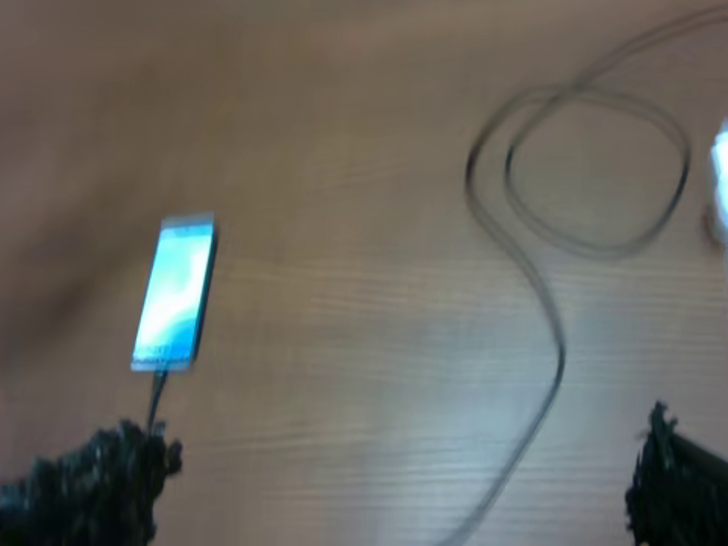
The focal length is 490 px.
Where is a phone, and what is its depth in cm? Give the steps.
Pixel: (170, 325)
Edge pixels: (161, 369), (193, 216)
Size in the image = sqrt((193 - 161)^2 + (369 - 216)^2) = 156 px
Actual size: about 18.3 cm
Depth = focal length * actual size / size in the image = 490 * 18.3 / 156 = 57.5 cm
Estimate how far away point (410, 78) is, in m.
0.597
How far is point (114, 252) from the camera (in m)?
0.599
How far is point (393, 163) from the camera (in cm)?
55.5
